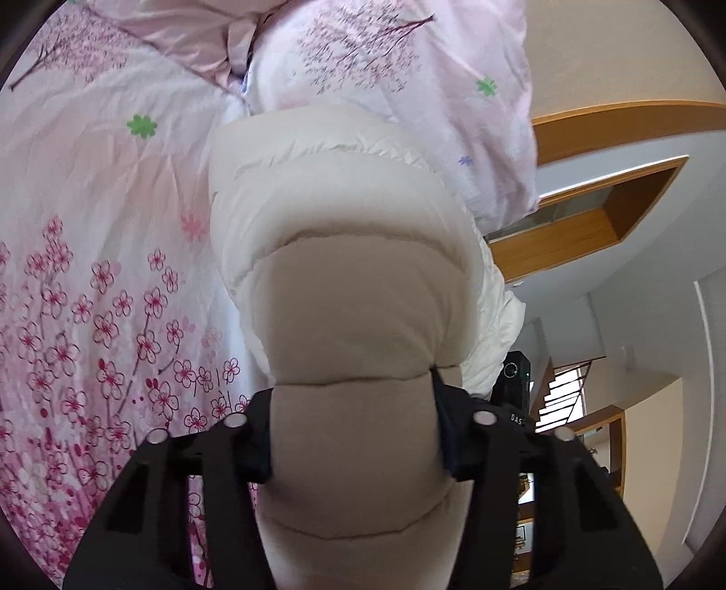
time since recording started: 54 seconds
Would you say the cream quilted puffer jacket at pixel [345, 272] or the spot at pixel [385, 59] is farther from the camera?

the spot at pixel [385, 59]

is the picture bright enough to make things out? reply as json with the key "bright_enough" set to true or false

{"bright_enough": true}

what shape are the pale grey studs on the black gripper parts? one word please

round

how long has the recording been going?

54 seconds

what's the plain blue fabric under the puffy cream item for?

the fabric under it isn't plain blue, it's white and pink with a floral print.

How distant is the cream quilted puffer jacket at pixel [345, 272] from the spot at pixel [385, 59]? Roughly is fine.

25 centimetres

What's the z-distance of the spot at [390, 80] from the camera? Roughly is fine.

22 centimetres

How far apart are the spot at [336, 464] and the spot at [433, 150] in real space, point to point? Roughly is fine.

33 centimetres

